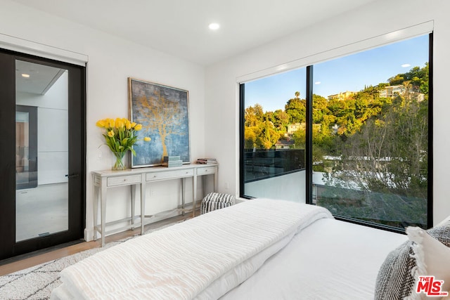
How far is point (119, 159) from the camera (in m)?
3.010
